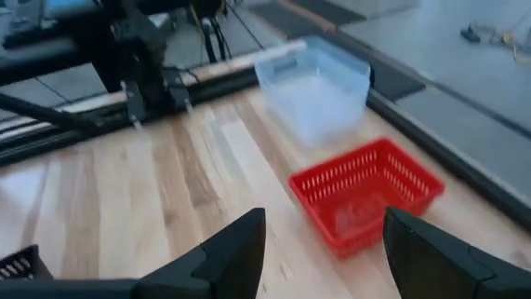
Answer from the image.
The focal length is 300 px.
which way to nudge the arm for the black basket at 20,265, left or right left
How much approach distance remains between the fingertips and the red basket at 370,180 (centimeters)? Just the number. 30.8
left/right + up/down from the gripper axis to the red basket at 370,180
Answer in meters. right 0.093, down 0.109
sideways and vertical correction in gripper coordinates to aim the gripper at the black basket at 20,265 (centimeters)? left 33.9, down 17.4
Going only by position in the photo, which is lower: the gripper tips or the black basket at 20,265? the black basket at 20,265
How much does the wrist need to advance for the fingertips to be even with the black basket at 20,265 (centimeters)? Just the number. 19.7
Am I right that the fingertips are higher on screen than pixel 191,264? yes
